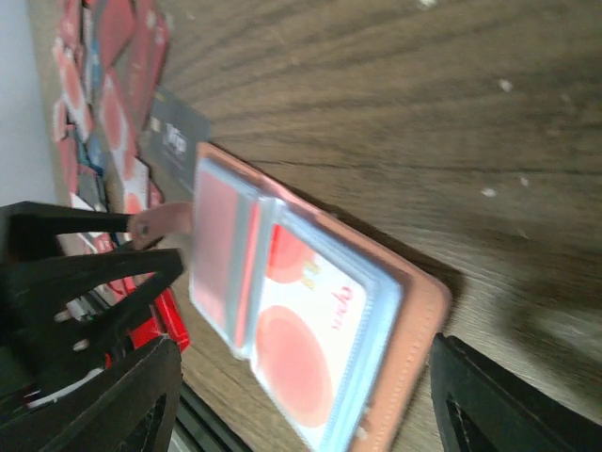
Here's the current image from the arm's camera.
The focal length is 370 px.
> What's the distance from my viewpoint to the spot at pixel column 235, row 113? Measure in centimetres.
Approx. 18 cm.
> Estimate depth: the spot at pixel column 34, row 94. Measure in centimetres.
Approx. 62 cm.
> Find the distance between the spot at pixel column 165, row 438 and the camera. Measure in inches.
Approx. 4 in.
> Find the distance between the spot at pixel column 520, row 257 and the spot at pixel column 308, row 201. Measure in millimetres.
Approx. 82 mm.
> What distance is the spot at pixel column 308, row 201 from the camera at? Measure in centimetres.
Approx. 15 cm.
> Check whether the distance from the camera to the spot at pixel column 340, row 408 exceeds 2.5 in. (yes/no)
Yes.
